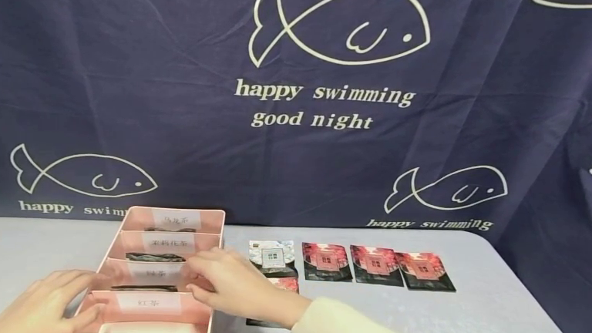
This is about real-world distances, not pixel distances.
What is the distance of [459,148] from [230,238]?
427 mm

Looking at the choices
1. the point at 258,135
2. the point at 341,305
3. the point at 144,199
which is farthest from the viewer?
the point at 144,199

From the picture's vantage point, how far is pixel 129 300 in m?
0.44

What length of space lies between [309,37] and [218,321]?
1.447 ft

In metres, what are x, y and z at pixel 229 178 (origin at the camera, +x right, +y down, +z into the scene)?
(-0.110, 0.022, 0.591)

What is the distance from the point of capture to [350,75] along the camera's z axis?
516mm

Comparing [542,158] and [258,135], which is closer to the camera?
[258,135]

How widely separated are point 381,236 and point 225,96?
414 mm

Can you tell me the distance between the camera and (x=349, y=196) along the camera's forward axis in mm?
648

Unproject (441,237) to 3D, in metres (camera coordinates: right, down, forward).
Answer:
(0.280, 0.153, 0.719)

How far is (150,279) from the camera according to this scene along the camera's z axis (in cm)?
49.5

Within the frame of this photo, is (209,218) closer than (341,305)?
No

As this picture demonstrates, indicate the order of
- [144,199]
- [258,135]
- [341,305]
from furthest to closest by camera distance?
[144,199] > [258,135] > [341,305]

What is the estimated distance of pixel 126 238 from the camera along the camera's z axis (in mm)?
535

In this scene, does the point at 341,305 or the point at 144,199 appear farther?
the point at 144,199

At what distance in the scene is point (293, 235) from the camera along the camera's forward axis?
2.194ft

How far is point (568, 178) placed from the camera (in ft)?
1.90

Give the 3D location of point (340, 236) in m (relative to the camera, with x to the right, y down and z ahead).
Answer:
(0.082, 0.148, 0.684)

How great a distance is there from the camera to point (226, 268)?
0.40 metres

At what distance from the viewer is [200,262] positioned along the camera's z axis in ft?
1.35

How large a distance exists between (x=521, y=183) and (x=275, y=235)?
18.17 inches

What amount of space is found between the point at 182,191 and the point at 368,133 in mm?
321

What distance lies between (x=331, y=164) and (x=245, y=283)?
0.28 metres
